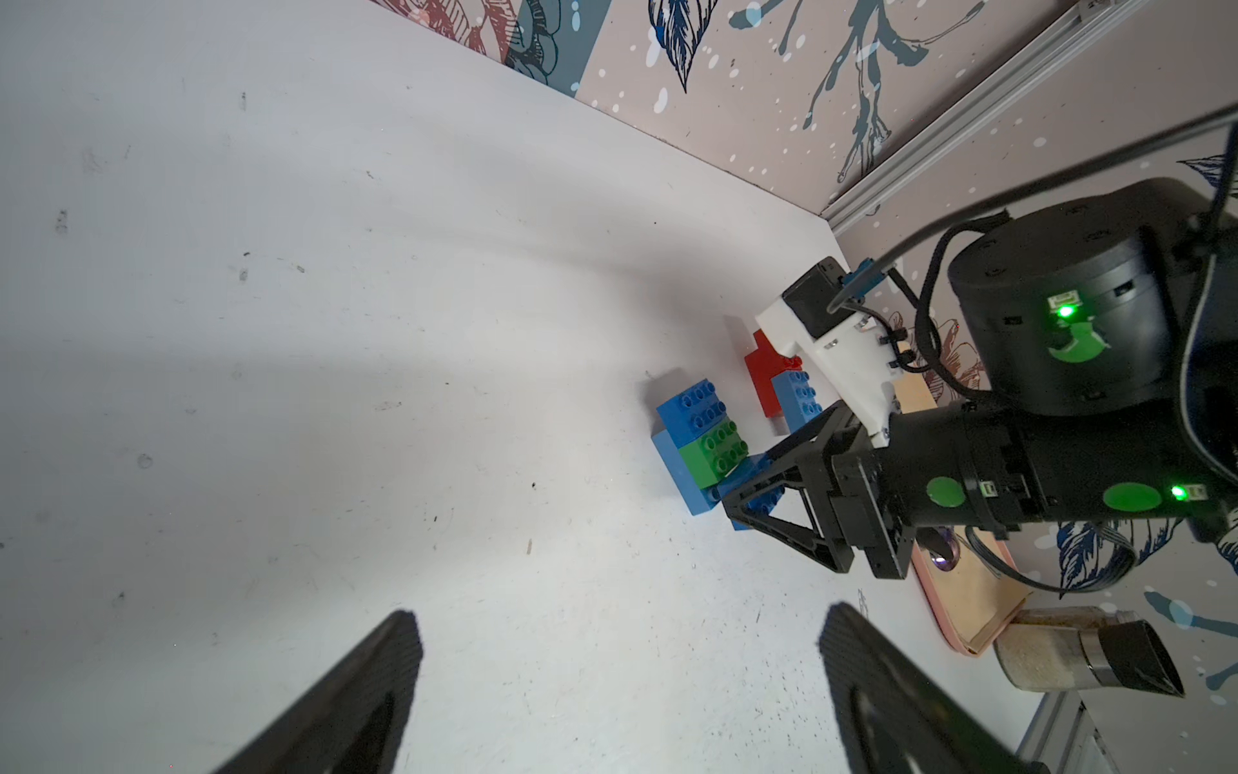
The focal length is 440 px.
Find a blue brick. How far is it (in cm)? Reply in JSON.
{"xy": [694, 409], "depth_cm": 32.1}
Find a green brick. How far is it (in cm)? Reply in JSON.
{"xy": [716, 453], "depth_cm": 31.4}
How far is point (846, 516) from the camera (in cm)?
22.6
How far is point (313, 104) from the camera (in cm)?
28.5
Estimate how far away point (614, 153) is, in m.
0.474
